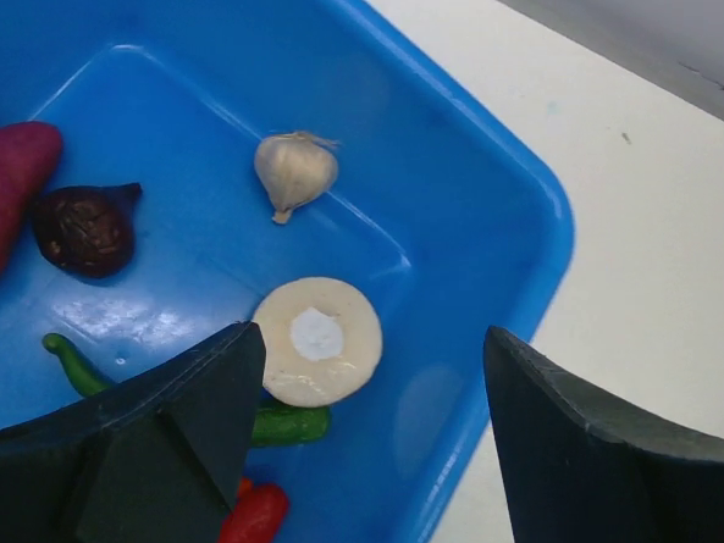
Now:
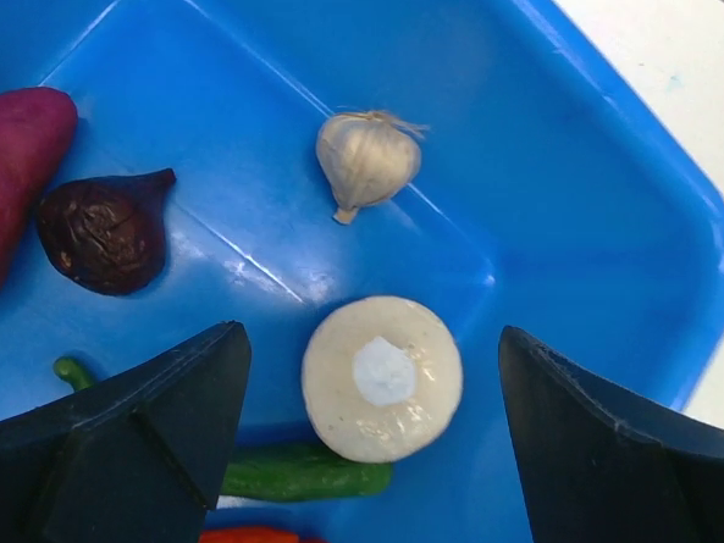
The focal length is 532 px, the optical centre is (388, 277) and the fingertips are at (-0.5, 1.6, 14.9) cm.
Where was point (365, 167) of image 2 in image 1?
[291, 172]
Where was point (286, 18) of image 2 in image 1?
[226, 68]
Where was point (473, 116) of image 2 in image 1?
[370, 130]
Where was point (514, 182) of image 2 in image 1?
[410, 180]
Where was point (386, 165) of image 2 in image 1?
[307, 169]
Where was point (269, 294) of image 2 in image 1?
[219, 278]
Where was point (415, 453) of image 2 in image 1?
[346, 398]
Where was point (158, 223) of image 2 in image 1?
[128, 222]
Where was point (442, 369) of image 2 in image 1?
[365, 330]
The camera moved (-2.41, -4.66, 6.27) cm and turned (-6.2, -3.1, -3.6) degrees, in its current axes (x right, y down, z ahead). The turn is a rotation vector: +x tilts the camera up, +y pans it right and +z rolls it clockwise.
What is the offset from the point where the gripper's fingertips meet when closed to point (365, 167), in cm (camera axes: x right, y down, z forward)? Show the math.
Match in image 1: (291, 172)
Lens distortion: small
Without the rotation = (291, 172) rotated by (6.2, 3.1, 3.6) degrees = (327, 107)
Shift in y = 107 - 167 = -60 px
Pixels from centre = 107 - 277 = -170 px
Depth = (focal length * move down - pixels from centre * move ahead) / shift = (532 * (-4.66) - (-170) * 6.27) / (-60) = (-2479.12 - (-1065.9)) / (-60) = -1413.22 / (-60) = 23.6 cm
Right of the camera = (x - centre x) * depth / focal length = (365 - 388) * 23.6 / 532 = -1.0 cm
Down from the camera = (y - centre y) * depth / focal length = (167 - 277) * 23.6 / 532 = -4.9 cm
Offset = (right, down, depth) - fingertips = (-1.0, -4.9, 23.6) - (-0.5, 1.6, 14.9) = (-0.5, -6.5, 8.7) cm
If I closed now, would that point be between the fingertips? no
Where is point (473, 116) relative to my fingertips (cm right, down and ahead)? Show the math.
Match in image 1: (370, 130)
Lens distortion: small
Without the rotation = (370, 130) rotated by (6.2, 3.1, 3.6) degrees = (410, 66)
Shift in x = 410 - 473 = -63 px
Pixels from centre = 410 - 388 = 22 px
Depth = (focal length * move right - pixels from centre * move ahead) / shift = (532 * (-2.41) - 22 * 6.27) / (-63) = (-1282.12 - 137.94) / (-63) = -1420.06 / (-63) = 22.5 cm
Right of the camera = (x - centre x) * depth / focal length = (473 - 388) * 22.5 / 532 = 3.6 cm
Down from the camera = (y - centre y) * depth / focal length = (116 - 277) * 22.5 / 532 = -6.8 cm
Offset = (right, down, depth) - fingertips = (3.6, -6.8, 22.5) - (-0.5, 1.6, 14.9) = (4.1, -8.4, 7.6) cm
If I closed now, would that point be between the fingertips? no
